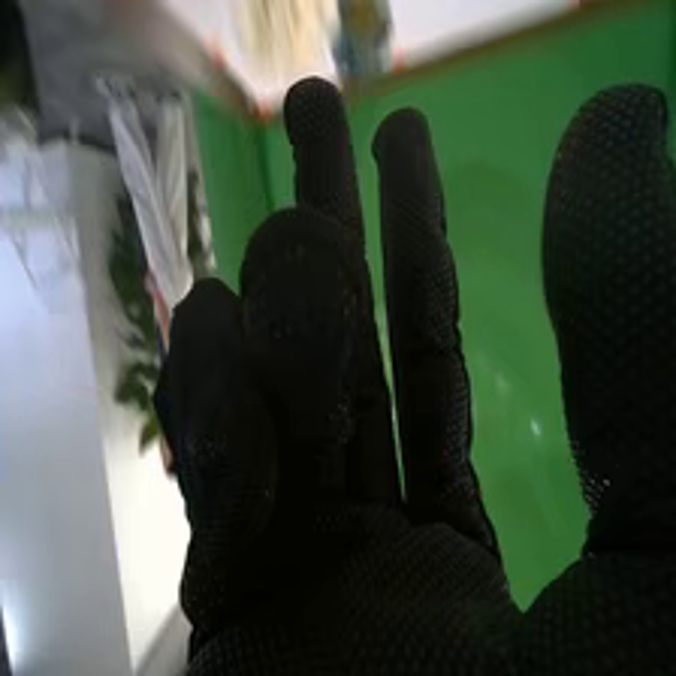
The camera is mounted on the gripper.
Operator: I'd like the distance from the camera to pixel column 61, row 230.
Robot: It's 93.5 in away.
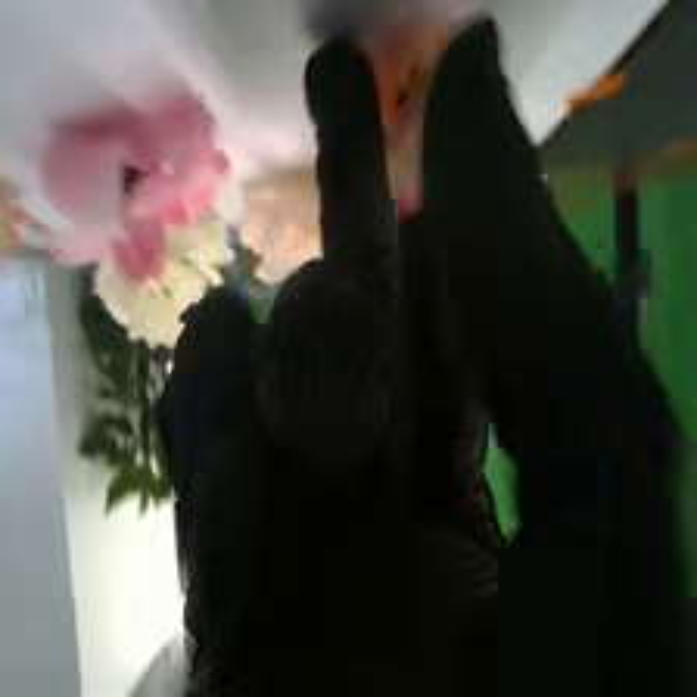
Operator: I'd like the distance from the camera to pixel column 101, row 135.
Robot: It's 4.5 in away.
